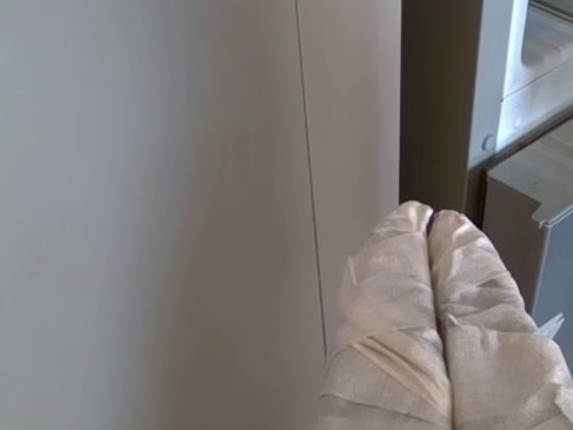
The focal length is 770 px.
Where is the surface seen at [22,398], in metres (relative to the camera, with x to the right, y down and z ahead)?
(-0.113, 0.079, 0.335)

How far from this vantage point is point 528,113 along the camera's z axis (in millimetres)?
462

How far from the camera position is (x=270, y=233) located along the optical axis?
0.396 metres

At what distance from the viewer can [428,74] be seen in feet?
1.415

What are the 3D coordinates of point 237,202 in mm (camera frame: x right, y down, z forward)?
(-22, -6, 368)

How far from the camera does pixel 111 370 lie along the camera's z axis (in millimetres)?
363

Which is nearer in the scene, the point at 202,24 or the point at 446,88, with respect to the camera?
the point at 202,24

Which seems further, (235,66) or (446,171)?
(446,171)

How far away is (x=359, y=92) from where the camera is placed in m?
0.396

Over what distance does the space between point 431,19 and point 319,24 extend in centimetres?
8.2

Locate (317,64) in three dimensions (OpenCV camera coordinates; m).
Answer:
(0.015, -0.070, 0.368)

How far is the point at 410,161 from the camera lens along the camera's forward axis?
18.91 inches

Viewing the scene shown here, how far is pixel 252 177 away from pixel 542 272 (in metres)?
0.191

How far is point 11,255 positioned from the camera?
0.299 metres

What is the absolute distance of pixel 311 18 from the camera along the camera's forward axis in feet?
1.151

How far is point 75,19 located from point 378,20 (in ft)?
0.516

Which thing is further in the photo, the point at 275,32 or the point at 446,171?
the point at 446,171

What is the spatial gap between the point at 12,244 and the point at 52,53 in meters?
0.073

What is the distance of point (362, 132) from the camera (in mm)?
411

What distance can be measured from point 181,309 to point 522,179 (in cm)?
21.3

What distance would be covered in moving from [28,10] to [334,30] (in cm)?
14.7
